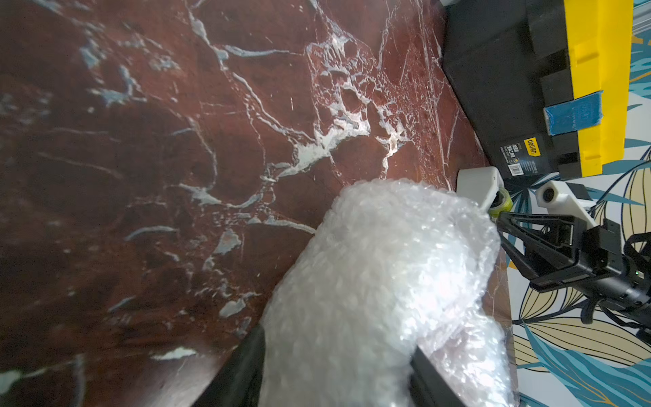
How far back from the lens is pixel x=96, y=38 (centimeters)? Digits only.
9.3

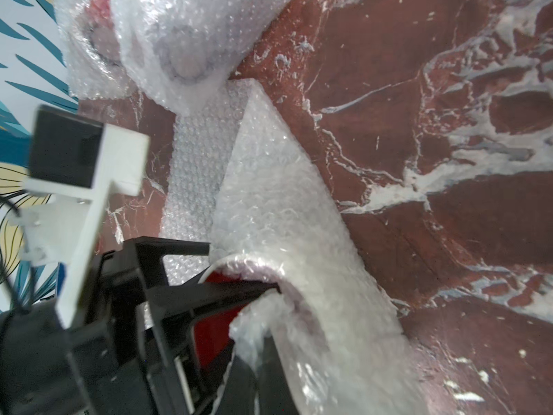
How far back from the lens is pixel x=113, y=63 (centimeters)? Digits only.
22.6

